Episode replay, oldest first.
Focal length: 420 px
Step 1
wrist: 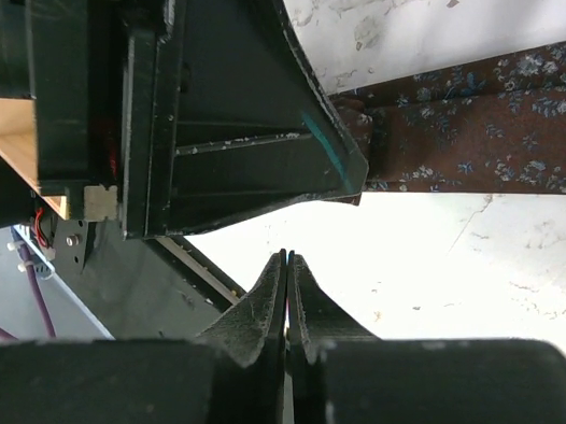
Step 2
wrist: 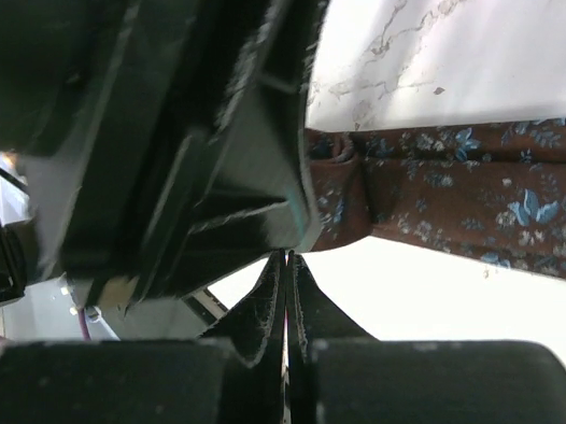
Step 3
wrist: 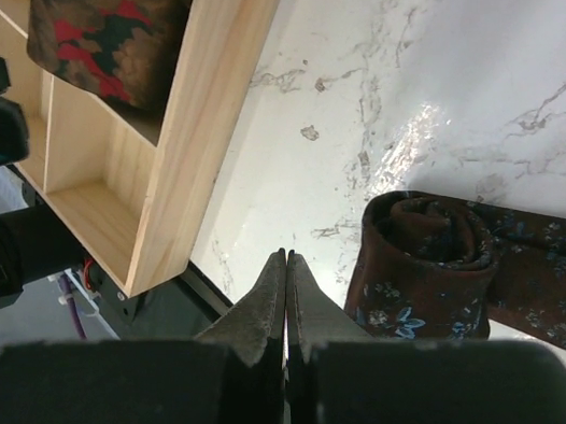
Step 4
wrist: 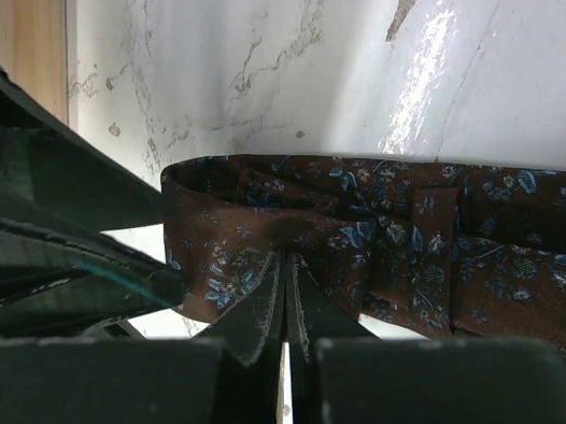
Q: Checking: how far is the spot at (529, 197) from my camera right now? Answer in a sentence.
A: The z-distance from the camera to the spot at (529, 197) is 0.115 meters.
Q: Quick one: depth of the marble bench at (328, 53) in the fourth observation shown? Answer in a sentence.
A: As far as I can tell, the marble bench at (328, 53) in the fourth observation shown is 0.147 meters from the camera.
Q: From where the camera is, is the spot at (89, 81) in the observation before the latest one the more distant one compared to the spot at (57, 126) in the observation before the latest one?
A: no
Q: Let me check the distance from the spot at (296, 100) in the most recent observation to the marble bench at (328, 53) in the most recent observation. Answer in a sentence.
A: The marble bench at (328, 53) in the most recent observation lies at a distance from the spot at (296, 100) in the most recent observation of about 0.022 meters.
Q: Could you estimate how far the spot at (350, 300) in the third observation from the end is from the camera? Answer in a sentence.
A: The camera depth at the spot at (350, 300) in the third observation from the end is 0.227 meters.
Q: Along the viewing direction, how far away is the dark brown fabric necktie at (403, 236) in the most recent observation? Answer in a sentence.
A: The range from the camera to the dark brown fabric necktie at (403, 236) in the most recent observation is 0.136 meters.
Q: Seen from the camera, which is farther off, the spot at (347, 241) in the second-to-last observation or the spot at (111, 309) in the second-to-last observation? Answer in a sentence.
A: Between the spot at (347, 241) in the second-to-last observation and the spot at (111, 309) in the second-to-last observation, the greater distance from the camera belongs to the spot at (111, 309) in the second-to-last observation.
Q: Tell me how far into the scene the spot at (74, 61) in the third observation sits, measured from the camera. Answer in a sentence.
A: The camera depth at the spot at (74, 61) in the third observation is 0.211 meters.
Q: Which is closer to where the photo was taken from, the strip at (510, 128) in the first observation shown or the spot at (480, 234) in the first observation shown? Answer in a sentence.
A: Of the strip at (510, 128) in the first observation shown and the spot at (480, 234) in the first observation shown, the camera is closer to the strip at (510, 128) in the first observation shown.
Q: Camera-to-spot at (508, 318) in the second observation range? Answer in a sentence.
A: As far as I can tell, the spot at (508, 318) in the second observation is 0.172 meters from the camera.
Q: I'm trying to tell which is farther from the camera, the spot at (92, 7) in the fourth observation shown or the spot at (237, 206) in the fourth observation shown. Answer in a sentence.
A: Depth comparison of the spot at (92, 7) in the fourth observation shown and the spot at (237, 206) in the fourth observation shown: the farther is the spot at (92, 7) in the fourth observation shown.
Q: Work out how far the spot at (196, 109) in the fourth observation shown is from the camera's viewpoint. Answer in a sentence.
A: Along the camera's viewing axis, the spot at (196, 109) in the fourth observation shown is 0.195 meters out.
